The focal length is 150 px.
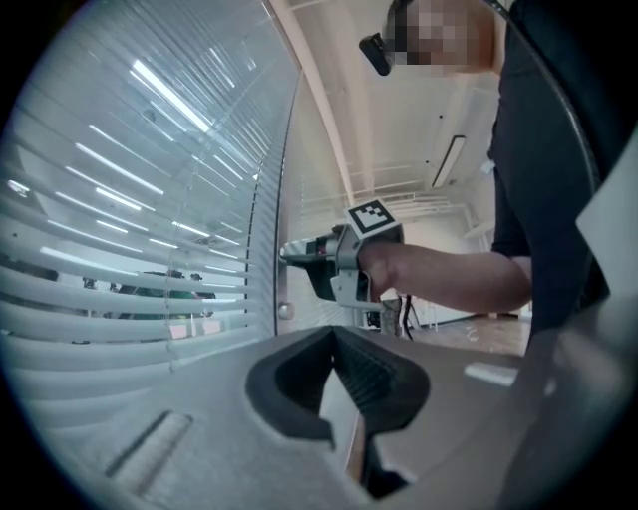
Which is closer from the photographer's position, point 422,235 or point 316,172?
point 316,172

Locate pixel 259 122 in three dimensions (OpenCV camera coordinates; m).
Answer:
(-0.146, -0.303, 0.267)

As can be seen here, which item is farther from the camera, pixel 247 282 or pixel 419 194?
pixel 419 194

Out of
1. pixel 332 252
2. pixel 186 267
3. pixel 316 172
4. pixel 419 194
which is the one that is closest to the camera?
pixel 186 267

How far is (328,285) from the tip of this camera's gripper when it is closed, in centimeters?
12.7

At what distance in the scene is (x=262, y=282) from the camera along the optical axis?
23.9 centimetres

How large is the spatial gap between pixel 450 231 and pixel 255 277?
14.255 feet

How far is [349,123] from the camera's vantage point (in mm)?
1879

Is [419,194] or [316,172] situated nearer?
[316,172]

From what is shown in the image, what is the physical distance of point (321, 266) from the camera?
0.237m

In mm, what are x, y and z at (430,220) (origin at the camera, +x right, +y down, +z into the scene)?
(2742, -828, 3333)

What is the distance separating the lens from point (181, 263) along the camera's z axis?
5.06 inches

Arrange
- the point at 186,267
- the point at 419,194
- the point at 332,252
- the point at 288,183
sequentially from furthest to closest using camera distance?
the point at 419,194 > the point at 288,183 > the point at 332,252 > the point at 186,267

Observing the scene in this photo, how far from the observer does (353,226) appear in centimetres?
19.2

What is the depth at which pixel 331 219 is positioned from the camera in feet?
2.827

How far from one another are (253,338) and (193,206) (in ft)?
0.660

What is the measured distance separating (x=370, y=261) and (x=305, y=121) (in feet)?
2.555

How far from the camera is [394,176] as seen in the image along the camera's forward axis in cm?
292.3

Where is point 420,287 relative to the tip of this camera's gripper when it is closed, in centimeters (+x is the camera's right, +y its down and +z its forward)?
(12.2, -0.7, 6.8)

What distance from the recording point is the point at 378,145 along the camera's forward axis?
7.360 ft

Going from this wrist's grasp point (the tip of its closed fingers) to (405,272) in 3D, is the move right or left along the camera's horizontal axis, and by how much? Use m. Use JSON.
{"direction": "right", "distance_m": 0.095}

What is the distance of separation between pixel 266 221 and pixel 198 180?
133 millimetres

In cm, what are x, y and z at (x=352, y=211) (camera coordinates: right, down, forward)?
(4.2, -5.9, 20.6)

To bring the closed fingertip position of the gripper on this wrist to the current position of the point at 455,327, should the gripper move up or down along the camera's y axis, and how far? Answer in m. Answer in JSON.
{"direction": "down", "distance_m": 1.591}

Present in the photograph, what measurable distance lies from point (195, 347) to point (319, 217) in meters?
0.592

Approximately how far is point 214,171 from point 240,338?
241mm

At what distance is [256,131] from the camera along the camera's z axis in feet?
0.852
